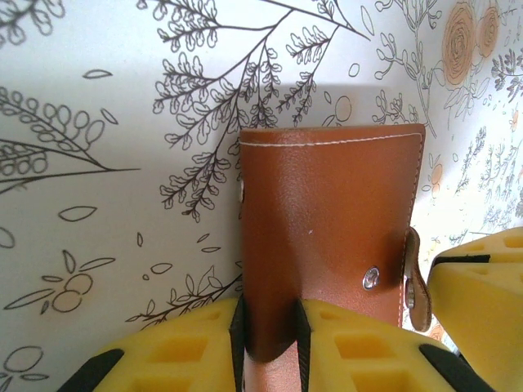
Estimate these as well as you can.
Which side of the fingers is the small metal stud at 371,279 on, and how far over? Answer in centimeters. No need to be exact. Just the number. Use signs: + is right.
+4
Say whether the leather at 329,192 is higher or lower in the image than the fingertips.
Higher.
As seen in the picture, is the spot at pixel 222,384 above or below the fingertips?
Below.
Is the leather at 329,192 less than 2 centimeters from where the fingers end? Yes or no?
No.
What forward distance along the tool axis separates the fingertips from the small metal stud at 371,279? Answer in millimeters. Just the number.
17
